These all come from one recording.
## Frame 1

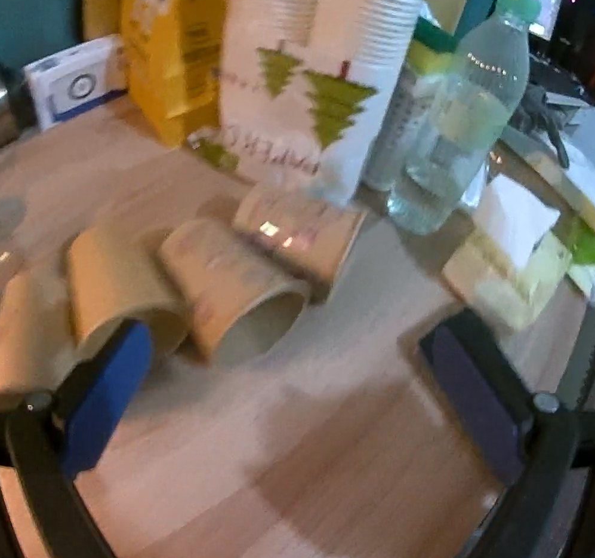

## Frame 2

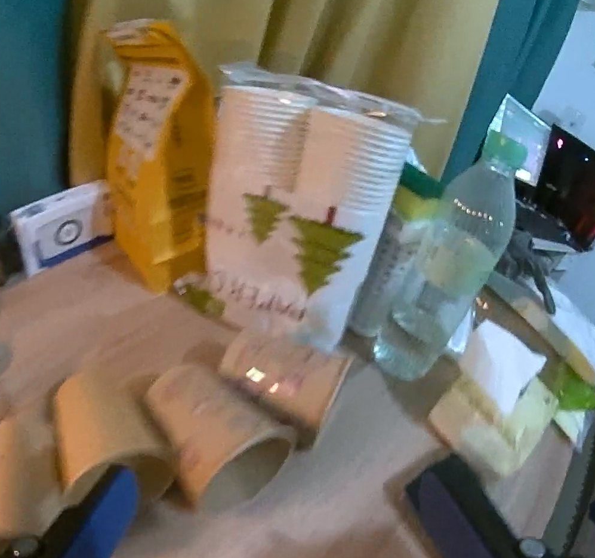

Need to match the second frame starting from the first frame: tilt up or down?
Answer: up
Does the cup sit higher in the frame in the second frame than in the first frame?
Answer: no
